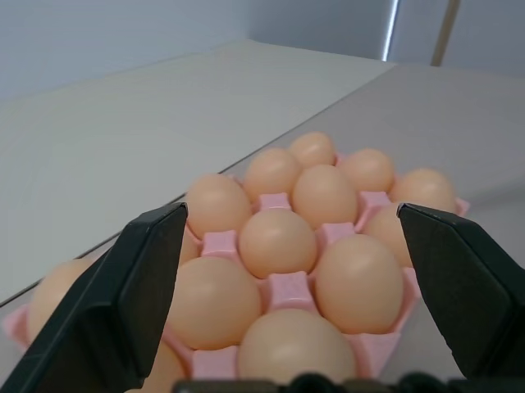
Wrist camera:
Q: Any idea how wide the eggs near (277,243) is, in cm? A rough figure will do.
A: 4 cm.
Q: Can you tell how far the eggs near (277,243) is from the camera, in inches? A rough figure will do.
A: 6 in.
